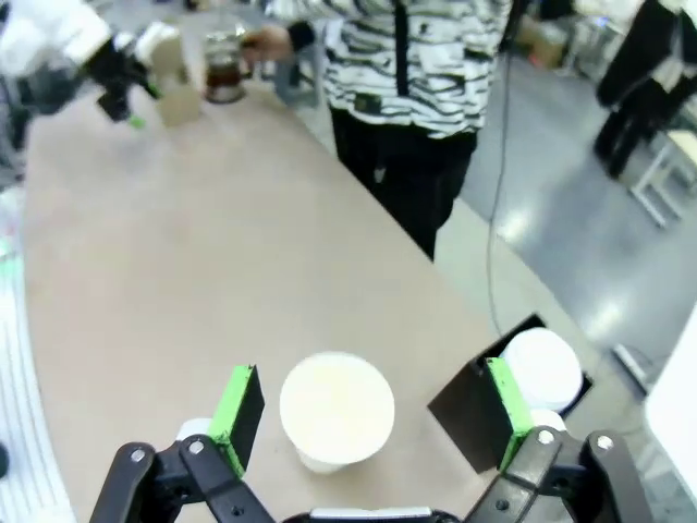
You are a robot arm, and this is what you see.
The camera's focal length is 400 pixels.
Looking at this photo, what's the depth of the surface at <511, 72>, in metres? Roughly is fine. Answer in JSON.
=> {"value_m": 3.7}
The cup at <335, 409> — depth, in metres? Roughly is fine. Answer in JSON.
=> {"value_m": 0.3}
Determine whether the surface at <653, 97> is positioned farther from the camera than the surface at <555, 51>. Answer in JSON.
=> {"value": false}
I want to know how far the surface at <633, 331> is from the camera. Use metres. Roughly is fine. Answer in JSON.
=> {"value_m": 1.8}
Checking: how far is the surface at <393, 323> from my camera right now, in metres? Roughly is fine. Answer in JSON.
=> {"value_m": 0.5}
Find the depth of the surface at <587, 110>. Use metres. Roughly is fine. Answer in JSON.
=> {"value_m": 3.5}
What's the as-the-crow-flies distance from the surface at <555, 51> to the surface at <511, 72>, in metres? Roughly is fine. Answer in JSON.
=> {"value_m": 0.8}
